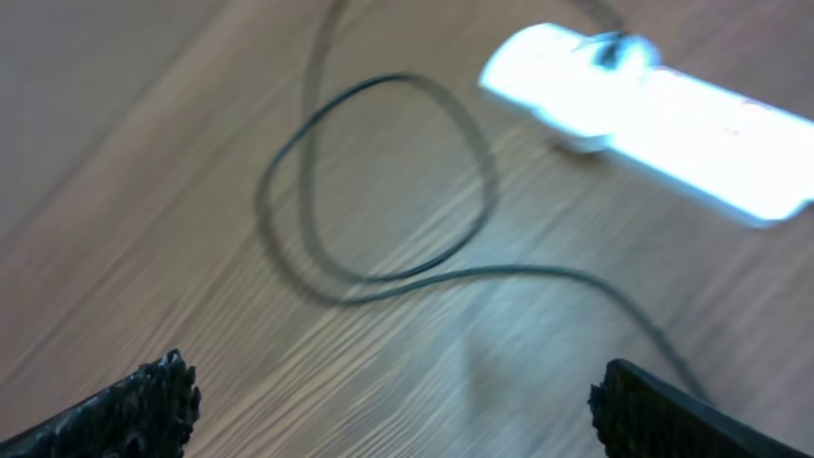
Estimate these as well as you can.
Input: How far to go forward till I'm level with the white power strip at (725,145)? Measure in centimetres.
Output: 17.3 cm
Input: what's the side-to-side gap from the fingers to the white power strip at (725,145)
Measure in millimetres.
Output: right 192 mm
